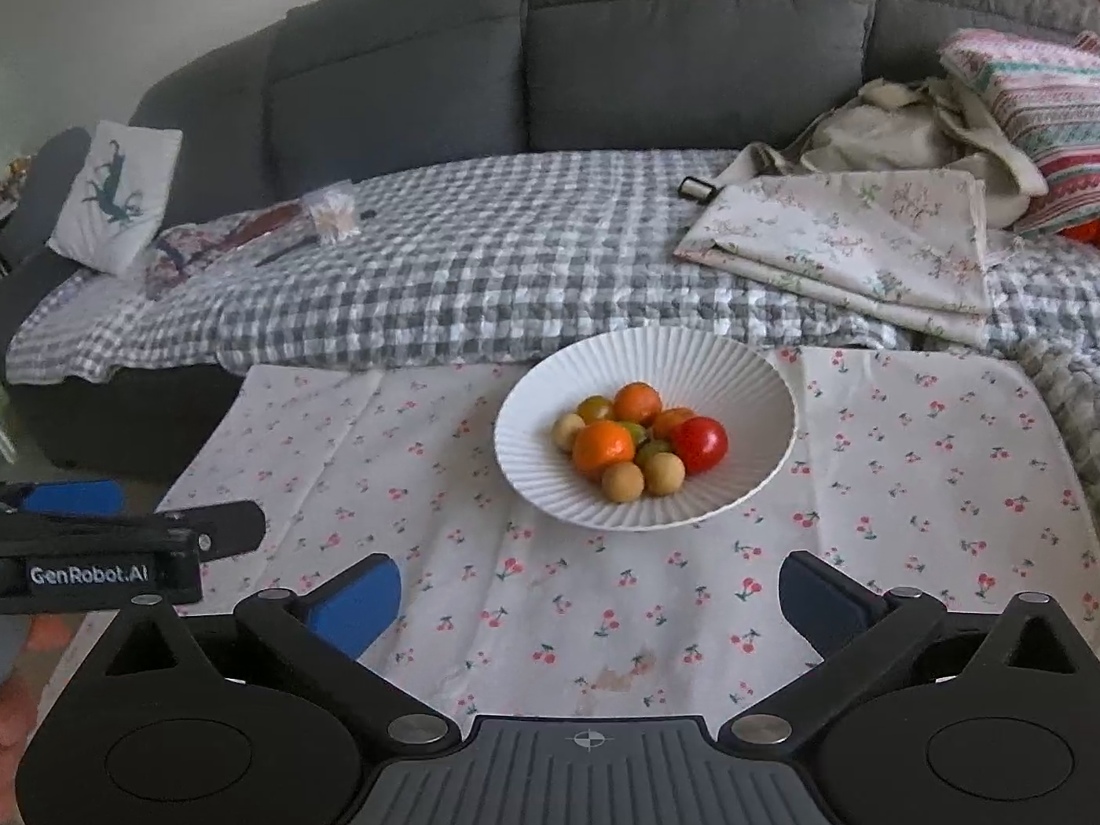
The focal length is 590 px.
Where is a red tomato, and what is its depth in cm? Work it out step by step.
Pixel: (700, 445)
Endpoints: (686, 419), (714, 467)
Apparent size = sqrt((714 - 686)**2 + (467 - 419)**2) = 56 px
Physical size ~ 3.7 cm
Depth = focal length * physical size / apparent size = 590 * 3.7 / 56 = 39.0 cm
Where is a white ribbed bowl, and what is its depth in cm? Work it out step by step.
Pixel: (762, 385)
Endpoints: (493, 445), (797, 413)
Apparent size = sqrt((797 - 493)**2 + (445 - 413)**2) = 306 px
Physical size ~ 21.3 cm
Depth = focal length * physical size / apparent size = 590 * 21.3 / 306 = 41.1 cm
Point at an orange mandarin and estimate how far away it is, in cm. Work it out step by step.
Pixel: (603, 445)
Endpoints: (573, 467), (627, 430)
Apparent size = sqrt((627 - 573)**2 + (467 - 430)**2) = 65 px
Physical size ~ 4.4 cm
Depth = focal length * physical size / apparent size = 590 * 4.4 / 65 = 39.9 cm
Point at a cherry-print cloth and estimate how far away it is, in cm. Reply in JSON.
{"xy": [905, 470], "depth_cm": 37.6}
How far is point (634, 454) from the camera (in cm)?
39.2
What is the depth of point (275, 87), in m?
0.986
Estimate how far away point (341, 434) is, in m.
0.511
